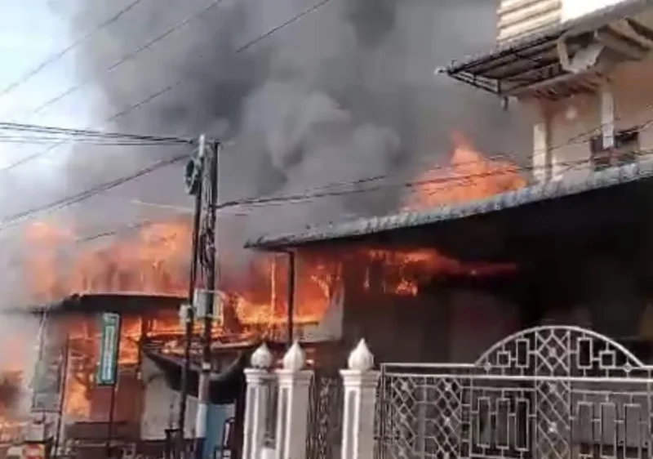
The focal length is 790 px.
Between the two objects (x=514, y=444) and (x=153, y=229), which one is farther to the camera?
(x=153, y=229)

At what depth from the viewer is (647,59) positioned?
9.59 m

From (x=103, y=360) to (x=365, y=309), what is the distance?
5319mm

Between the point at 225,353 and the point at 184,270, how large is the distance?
8086mm

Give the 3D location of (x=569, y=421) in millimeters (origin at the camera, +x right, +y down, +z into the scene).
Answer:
(1477, 1164, 4809)

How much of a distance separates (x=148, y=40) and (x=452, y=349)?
1780 cm

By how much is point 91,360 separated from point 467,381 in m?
14.8

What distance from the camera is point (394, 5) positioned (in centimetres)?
1981

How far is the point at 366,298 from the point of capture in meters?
11.7

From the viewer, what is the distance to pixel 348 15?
20750 mm

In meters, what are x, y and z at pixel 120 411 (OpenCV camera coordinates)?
(-4.54, 4.00, 17.41)

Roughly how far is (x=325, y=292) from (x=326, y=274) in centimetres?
47

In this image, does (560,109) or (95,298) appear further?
(95,298)

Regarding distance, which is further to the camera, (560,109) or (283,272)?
(283,272)

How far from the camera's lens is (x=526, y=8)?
1096 cm

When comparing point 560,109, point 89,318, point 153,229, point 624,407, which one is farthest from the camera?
point 153,229

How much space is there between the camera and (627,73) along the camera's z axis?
984 cm

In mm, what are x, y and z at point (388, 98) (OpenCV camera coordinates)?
(1499, -3187, 19234)

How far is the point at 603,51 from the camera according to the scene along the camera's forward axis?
9.36m

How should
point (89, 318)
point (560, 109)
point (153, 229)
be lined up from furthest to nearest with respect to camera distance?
point (153, 229) → point (89, 318) → point (560, 109)

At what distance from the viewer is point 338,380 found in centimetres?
654

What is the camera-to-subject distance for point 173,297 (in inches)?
623

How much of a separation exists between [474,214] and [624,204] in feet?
4.43
